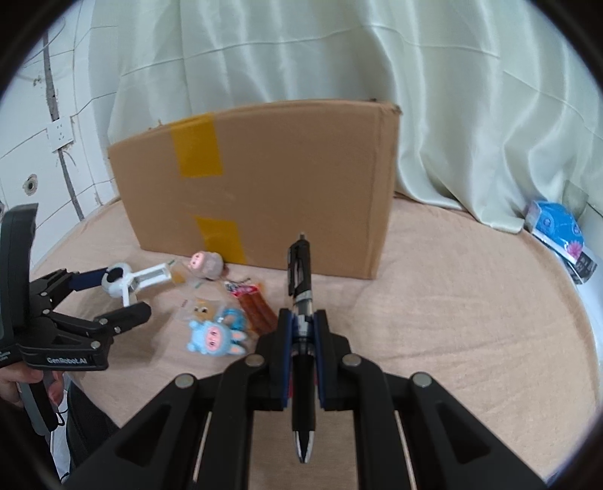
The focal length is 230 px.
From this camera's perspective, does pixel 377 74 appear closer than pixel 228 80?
Yes

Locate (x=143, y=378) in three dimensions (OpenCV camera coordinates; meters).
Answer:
(-0.139, 0.106, 0.145)

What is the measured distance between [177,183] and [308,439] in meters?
0.236

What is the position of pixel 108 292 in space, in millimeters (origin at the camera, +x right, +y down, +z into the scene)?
(-196, 37, 169)

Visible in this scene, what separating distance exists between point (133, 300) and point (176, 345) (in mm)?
59

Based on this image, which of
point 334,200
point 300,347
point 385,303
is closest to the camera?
point 300,347

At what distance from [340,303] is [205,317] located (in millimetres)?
123

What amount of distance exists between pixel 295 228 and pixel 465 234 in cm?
26.3

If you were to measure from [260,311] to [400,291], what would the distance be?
0.135m

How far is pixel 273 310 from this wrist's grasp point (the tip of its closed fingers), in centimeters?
8.3

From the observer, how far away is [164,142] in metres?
0.173

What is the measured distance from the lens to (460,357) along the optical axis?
14.8 cm

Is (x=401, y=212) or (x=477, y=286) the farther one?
(x=401, y=212)

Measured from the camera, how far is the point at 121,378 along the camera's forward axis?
0.140 meters

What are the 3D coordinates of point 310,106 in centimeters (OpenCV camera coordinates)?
(0.5, -10.3, 13.5)

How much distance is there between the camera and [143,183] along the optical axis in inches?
8.37

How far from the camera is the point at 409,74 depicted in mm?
238

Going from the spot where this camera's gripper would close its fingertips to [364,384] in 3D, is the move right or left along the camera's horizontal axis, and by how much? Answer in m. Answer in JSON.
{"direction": "right", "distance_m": 0.018}

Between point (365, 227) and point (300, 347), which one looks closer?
point (300, 347)

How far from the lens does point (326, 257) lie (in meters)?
0.221

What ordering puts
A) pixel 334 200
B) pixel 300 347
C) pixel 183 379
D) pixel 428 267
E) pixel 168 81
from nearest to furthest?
pixel 183 379, pixel 300 347, pixel 334 200, pixel 428 267, pixel 168 81

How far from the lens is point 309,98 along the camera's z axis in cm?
34.7

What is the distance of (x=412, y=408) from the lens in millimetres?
54

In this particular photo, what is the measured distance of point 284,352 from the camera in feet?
0.266

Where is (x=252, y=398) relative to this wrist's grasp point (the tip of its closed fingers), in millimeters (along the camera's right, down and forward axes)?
(-17, 10, -66)

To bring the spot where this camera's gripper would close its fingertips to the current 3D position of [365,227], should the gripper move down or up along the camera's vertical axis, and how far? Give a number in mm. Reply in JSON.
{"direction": "up", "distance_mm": 60}

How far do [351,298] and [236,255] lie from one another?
0.131 meters
